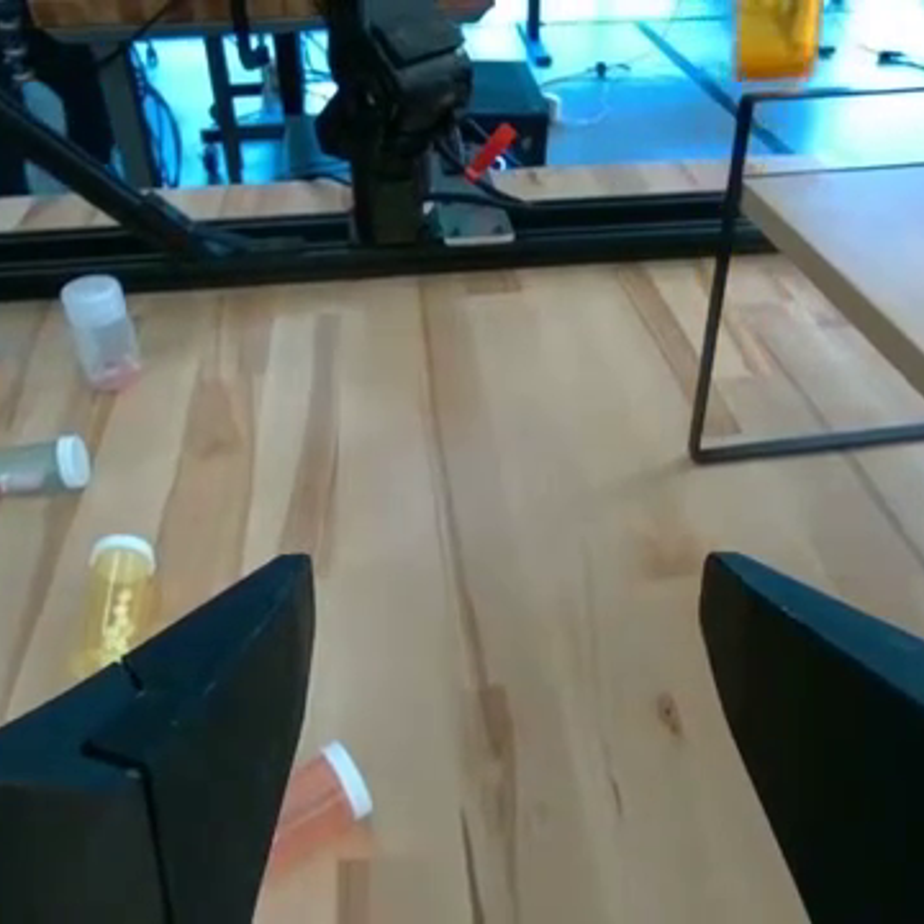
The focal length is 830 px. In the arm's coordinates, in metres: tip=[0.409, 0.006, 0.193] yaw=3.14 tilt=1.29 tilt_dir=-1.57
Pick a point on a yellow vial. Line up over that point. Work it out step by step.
Yellow vial: at (121, 604)
Where the gripper would land: below the picture
Error right in the picture ≈ -0.153 m
Error up in the picture ≈ 0.165 m
Picture right, in the arm's axes = (cos(yaw), sin(yaw)) = (cos(3.14), sin(3.14)) = (-1.000, 0.002)
Picture up, in the arm's axes = (-sin(yaw), cos(yaw)) = (-0.002, -1.000)
Move = error right * picture right + error up * picture up = -0.153 * (-1.000, 0.002) + 0.165 * (-0.002, -1.000) = (0.153, -0.165) m
New position = tip + move = (0.409, 0.006) + (0.153, -0.165) = (0.562, -0.159) m
Length of the move = sqrt(0.153^2 + (-0.165)^2) = 0.225 m
Lined up already (within 0.02 m)? 0.225 >= 0.02, so no
